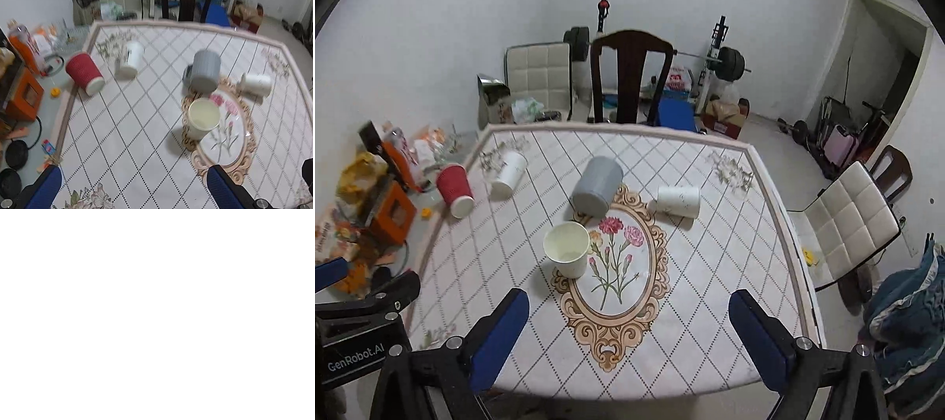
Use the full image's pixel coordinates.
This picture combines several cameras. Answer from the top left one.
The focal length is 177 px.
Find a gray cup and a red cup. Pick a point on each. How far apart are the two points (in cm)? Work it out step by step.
Gray cup: pixel (205, 70), depth ≈ 41.4 cm
Red cup: pixel (85, 72), depth ≈ 44.8 cm
Gap across the image ≈ 30.8 cm
Depth gap = 44.8 - 41.4 = 3.4 cm
Distance = √(gap across the image² + depth gap²) = √(30.8² + 3.4²) = 31.0 cm
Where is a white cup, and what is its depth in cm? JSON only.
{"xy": [257, 83], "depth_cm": 41.4}
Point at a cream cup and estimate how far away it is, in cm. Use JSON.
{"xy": [202, 117], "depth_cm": 36.0}
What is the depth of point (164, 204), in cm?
34.4
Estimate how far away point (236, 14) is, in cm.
163.2
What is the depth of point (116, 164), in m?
0.39
